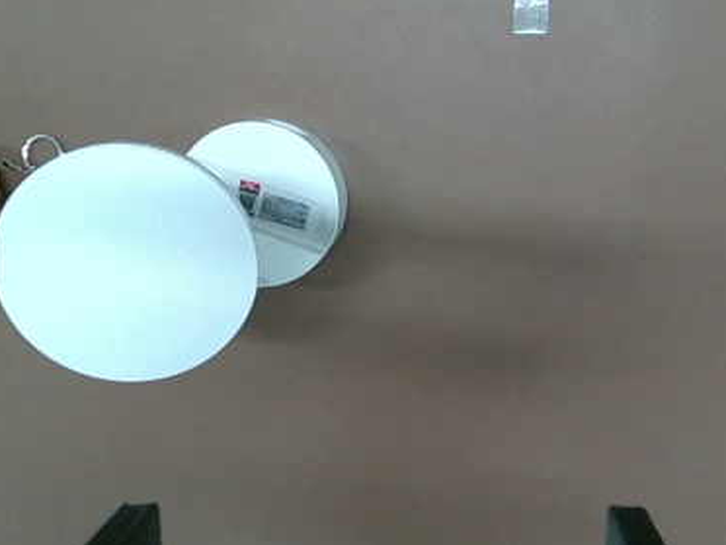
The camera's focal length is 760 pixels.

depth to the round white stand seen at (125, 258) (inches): 14.2
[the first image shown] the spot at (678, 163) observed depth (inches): 20.5
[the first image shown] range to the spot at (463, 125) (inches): 21.0
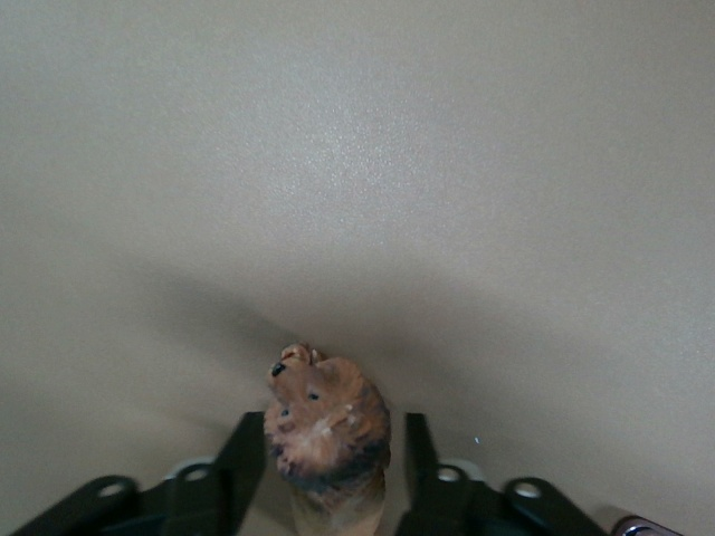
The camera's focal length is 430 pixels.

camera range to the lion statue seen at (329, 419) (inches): 4.5
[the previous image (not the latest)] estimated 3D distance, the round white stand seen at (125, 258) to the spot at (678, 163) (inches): 14.9
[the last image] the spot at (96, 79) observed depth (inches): 6.5
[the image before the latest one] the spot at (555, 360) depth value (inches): 22.4
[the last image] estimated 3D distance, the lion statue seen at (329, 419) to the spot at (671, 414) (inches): 5.8
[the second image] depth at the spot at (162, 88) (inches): 6.5
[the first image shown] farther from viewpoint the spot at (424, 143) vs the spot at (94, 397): spot at (94, 397)
